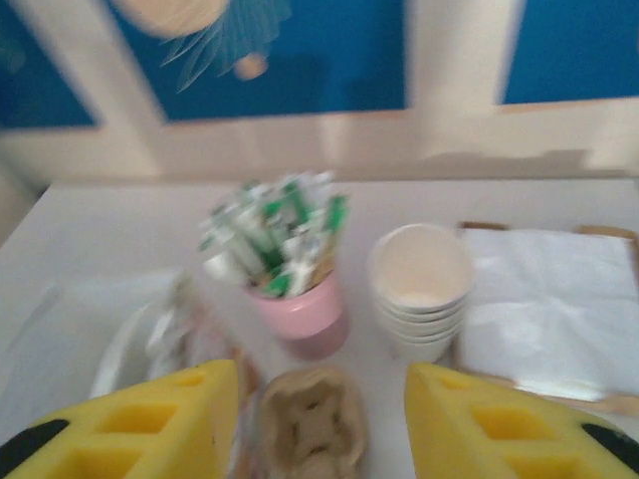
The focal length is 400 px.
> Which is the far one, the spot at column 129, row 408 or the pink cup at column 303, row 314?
the pink cup at column 303, row 314
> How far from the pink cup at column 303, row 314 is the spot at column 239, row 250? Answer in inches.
3.9 in
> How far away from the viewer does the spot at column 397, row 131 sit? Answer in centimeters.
62.6 cm
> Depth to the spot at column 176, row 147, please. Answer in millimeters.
724 mm
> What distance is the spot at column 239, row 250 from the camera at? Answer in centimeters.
37.4 cm
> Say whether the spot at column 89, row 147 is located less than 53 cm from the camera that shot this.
no
